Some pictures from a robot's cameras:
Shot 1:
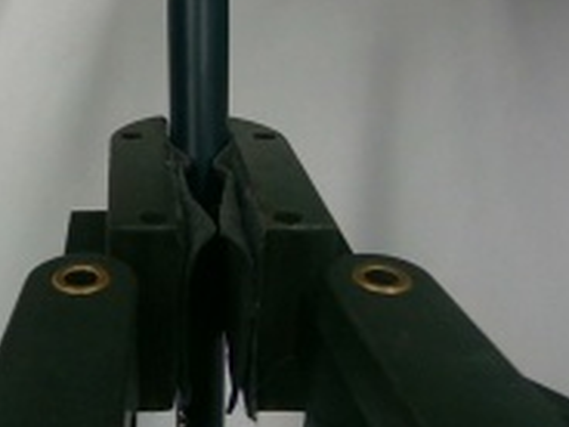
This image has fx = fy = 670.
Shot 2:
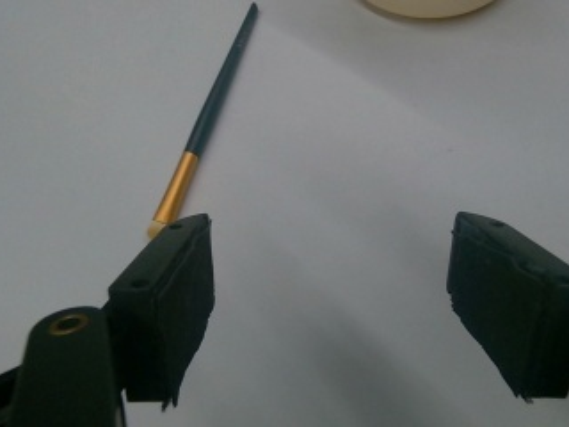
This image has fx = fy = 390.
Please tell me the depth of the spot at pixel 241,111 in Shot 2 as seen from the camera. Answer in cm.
Somewhere near 19.1 cm.
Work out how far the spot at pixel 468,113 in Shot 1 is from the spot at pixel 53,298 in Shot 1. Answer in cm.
That's roughly 16.2 cm.
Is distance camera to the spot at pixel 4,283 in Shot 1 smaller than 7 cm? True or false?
false
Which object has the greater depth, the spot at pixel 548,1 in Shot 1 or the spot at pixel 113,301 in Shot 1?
The more distant is the spot at pixel 548,1 in Shot 1.
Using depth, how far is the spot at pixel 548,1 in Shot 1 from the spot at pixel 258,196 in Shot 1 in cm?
Around 18.9 cm.
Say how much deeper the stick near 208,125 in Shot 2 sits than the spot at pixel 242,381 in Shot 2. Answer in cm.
I'd say 4.9 cm.
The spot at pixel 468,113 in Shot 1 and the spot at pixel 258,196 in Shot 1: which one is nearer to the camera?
The spot at pixel 258,196 in Shot 1, by the look of it.
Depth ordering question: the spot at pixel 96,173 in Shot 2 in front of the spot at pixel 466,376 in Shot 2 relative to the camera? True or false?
false
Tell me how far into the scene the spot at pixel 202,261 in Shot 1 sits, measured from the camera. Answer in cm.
Roughly 8.9 cm from the viewpoint.
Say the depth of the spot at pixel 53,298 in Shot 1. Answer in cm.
The camera is 6.9 cm from the spot at pixel 53,298 in Shot 1.
